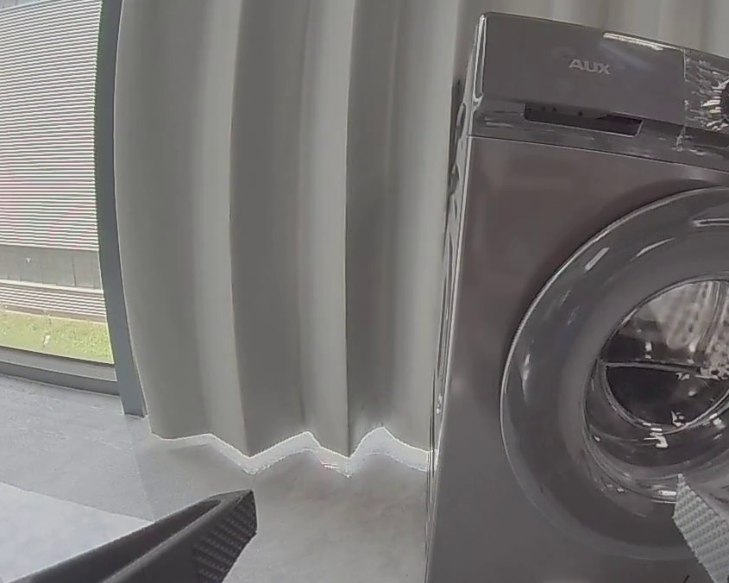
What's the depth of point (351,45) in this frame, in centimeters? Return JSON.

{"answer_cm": 72.3}

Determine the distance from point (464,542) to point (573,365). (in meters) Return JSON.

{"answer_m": 0.312}

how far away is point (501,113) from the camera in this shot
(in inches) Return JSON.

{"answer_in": 15.5}

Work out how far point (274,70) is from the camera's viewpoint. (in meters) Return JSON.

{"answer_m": 0.784}

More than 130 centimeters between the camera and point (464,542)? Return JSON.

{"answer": false}

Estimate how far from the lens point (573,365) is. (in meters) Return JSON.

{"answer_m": 0.428}

